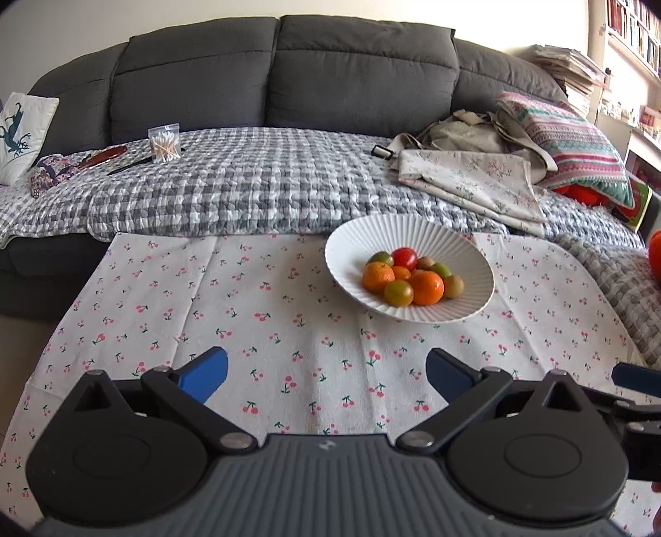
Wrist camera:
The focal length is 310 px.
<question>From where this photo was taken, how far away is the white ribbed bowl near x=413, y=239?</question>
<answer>43.5 cm</answer>
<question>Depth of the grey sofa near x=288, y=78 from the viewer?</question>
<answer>79.6 cm</answer>
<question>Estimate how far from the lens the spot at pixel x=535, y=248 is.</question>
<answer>44.7 cm</answer>
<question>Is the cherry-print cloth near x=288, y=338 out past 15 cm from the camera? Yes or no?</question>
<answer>yes</answer>
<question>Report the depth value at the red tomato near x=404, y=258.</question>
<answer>38.0 cm</answer>
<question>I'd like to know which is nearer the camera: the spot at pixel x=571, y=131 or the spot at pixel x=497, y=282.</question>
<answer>the spot at pixel x=497, y=282</answer>
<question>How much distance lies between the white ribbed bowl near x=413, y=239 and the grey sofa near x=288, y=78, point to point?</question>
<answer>70.3 cm</answer>
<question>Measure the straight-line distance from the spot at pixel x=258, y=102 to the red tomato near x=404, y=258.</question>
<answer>75.6 cm</answer>
